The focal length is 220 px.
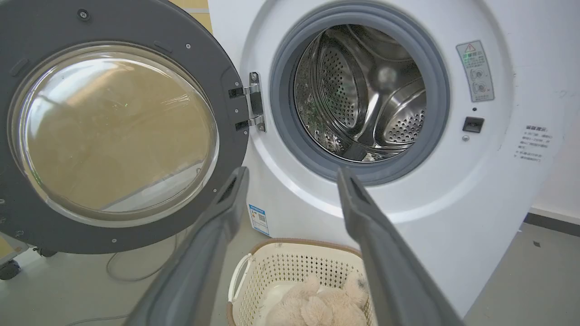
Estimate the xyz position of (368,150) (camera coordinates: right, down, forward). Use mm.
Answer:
(292, -42, 806)

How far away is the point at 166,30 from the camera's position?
0.355m

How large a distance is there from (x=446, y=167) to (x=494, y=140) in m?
0.077

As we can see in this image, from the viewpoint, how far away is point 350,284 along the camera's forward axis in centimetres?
50.4

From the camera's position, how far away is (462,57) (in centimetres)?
28.5

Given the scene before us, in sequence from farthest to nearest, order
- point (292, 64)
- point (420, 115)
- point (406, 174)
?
1. point (420, 115)
2. point (292, 64)
3. point (406, 174)

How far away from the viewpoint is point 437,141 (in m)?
0.350

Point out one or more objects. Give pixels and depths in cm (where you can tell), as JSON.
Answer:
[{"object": "cream perforated laundry basket", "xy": [290, 272], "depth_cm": 60.6}, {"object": "cable", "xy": [136, 279]}, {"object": "white washing machine", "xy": [453, 199], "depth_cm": 35.8}, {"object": "washing machine door", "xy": [228, 68], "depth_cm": 44.5}]

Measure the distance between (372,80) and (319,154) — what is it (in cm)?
35.5

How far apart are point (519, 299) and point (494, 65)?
0.635 meters

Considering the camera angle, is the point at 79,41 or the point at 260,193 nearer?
the point at 79,41

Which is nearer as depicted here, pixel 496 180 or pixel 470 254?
pixel 496 180

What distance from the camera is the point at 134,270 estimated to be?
70.1cm

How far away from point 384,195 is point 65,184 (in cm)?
55.7

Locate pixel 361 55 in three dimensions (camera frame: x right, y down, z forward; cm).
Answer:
(23.2, -34.0, 69.6)

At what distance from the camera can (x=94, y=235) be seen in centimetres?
38.6

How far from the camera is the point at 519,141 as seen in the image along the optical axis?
0.897ft

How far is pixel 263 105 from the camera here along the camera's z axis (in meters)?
0.523
